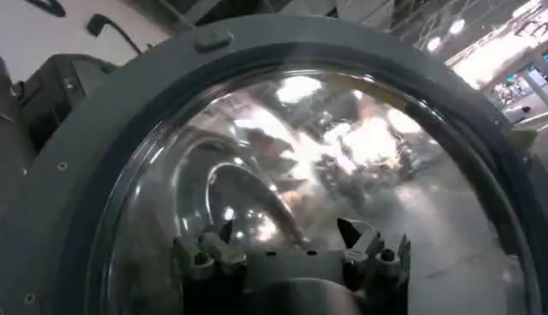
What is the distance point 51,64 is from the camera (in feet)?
1.51

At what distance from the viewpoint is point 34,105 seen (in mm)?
434

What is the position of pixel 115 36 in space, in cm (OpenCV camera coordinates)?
(-131.5, -102.7, 230.8)

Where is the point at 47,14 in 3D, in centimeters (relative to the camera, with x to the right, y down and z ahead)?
(-141.3, -90.8, 174.7)

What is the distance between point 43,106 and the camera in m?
0.43

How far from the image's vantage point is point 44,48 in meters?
1.59

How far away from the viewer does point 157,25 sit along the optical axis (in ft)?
10.61

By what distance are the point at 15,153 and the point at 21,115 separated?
6.9 centimetres

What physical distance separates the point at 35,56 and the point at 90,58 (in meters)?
1.43

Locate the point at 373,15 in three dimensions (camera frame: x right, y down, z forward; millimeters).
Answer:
(2134, -3136, 6061)

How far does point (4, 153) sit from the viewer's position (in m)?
0.32

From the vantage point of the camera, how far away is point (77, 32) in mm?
1906

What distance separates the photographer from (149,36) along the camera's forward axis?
9.508ft

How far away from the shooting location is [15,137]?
336mm
